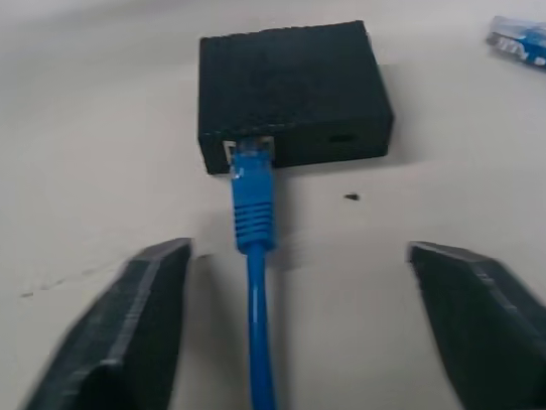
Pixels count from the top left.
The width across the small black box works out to 5 cm.
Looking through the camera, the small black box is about 11 cm away.
